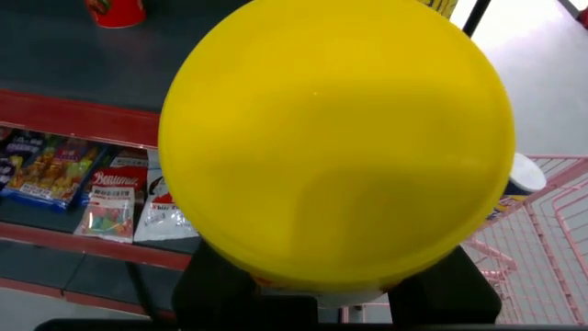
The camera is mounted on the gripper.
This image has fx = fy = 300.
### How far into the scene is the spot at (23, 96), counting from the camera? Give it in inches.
It's roughly 12 in from the lens.

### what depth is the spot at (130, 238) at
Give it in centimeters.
That's 64 cm.

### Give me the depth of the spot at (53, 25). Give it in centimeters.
I'd say 39 cm.

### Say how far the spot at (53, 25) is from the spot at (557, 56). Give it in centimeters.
It comes to 299 cm.

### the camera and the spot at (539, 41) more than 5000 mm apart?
No.

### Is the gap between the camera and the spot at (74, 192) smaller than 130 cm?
Yes.

